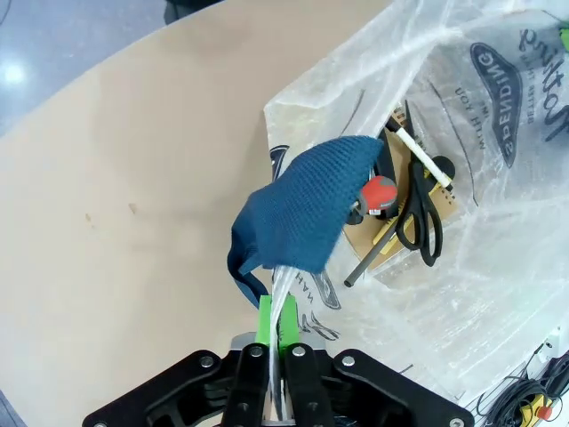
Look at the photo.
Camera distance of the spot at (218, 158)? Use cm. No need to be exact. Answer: 35 centimeters or so.
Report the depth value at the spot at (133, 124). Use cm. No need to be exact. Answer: It's 34 centimeters away.
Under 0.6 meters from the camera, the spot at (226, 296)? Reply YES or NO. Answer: YES
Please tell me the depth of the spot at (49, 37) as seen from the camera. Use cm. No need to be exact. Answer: Roughly 109 centimeters.
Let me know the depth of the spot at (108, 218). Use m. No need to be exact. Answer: Estimated at 0.33 meters.
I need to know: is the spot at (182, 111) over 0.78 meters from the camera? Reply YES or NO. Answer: NO
